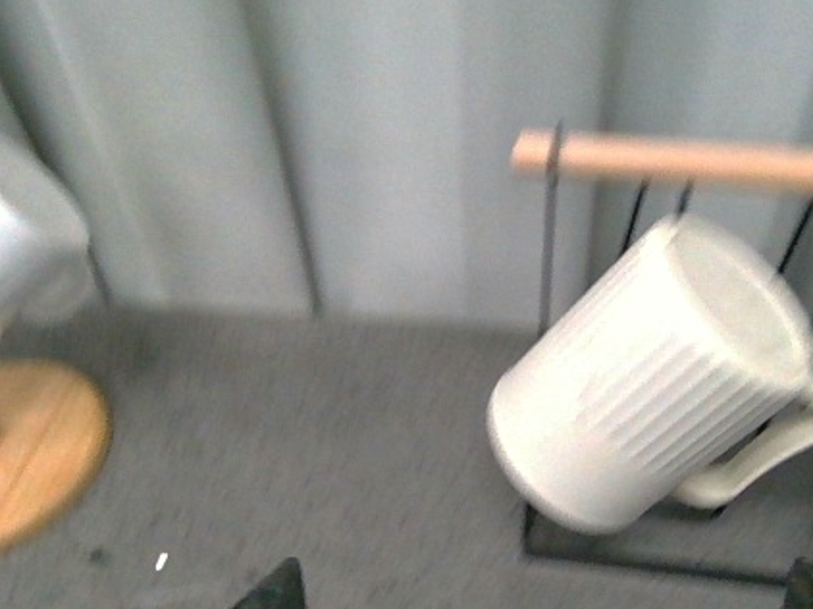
The gap from the gripper tips to the unlettered white ribbed mug at pixel [652, 399] is around 16.2cm.
